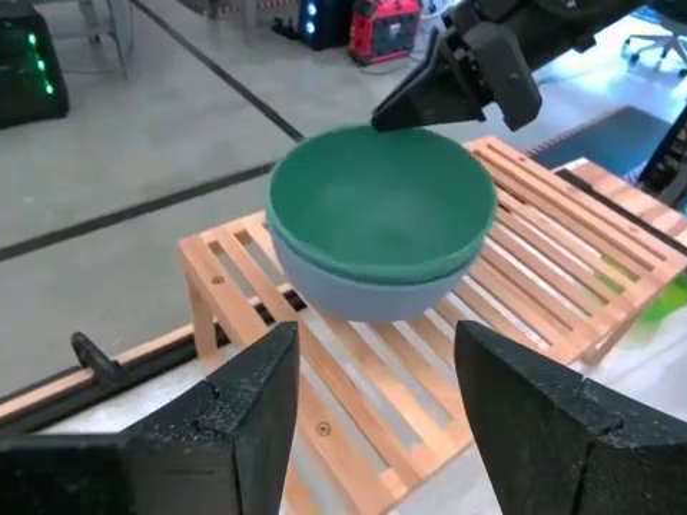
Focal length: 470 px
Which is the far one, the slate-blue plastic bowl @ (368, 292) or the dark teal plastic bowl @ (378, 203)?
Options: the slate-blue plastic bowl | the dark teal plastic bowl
the dark teal plastic bowl
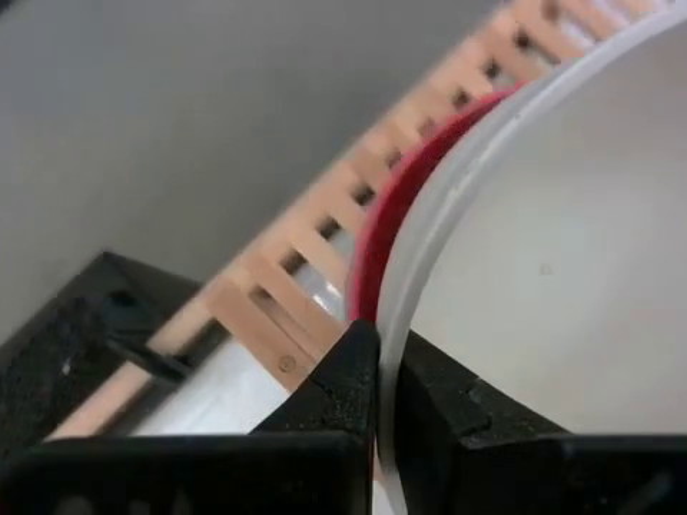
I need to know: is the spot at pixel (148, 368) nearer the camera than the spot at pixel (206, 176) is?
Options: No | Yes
Yes
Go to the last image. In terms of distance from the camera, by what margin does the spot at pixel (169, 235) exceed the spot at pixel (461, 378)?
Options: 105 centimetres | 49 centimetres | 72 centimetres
105 centimetres
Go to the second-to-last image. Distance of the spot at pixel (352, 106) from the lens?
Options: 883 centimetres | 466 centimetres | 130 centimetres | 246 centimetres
246 centimetres
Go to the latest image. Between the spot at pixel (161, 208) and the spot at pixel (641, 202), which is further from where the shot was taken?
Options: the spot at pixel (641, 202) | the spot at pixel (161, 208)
the spot at pixel (161, 208)
